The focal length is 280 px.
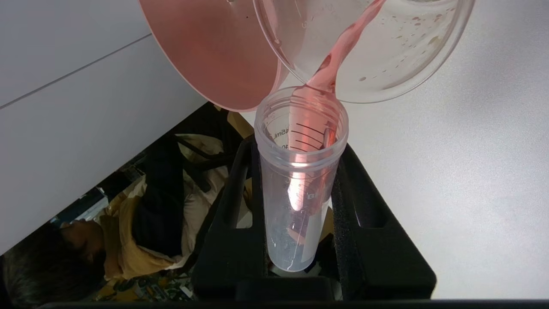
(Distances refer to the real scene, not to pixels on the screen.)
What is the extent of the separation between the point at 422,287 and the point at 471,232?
0.830ft

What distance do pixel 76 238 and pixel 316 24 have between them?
0.91 metres

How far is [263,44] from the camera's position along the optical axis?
0.26 metres

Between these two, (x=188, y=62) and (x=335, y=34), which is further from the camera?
(x=188, y=62)

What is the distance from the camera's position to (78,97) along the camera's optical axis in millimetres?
378

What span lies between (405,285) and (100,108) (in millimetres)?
490

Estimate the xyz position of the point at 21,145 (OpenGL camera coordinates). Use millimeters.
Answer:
(-332, 9, -364)

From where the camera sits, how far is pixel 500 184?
8.35 inches

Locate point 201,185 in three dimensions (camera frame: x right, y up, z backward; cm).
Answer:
(-25.1, -11.8, -98.7)

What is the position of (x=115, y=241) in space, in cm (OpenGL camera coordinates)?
(-49.1, -28.0, -86.0)

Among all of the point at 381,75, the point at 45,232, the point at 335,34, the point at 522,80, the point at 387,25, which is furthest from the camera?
the point at 45,232

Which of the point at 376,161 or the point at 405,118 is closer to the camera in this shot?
the point at 405,118

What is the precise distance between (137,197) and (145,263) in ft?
0.68

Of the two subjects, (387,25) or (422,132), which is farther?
(422,132)

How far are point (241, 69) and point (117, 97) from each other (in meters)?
0.29

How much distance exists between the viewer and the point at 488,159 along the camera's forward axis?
0.21 metres

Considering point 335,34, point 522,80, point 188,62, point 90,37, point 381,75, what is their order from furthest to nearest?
point 90,37 > point 188,62 > point 335,34 > point 522,80 > point 381,75

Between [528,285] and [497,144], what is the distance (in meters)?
0.16

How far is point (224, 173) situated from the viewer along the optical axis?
106.4 centimetres

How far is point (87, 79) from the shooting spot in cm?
36.4

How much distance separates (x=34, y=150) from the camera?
39.2cm

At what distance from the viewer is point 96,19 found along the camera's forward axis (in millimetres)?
304

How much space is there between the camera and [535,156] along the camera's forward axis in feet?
0.61
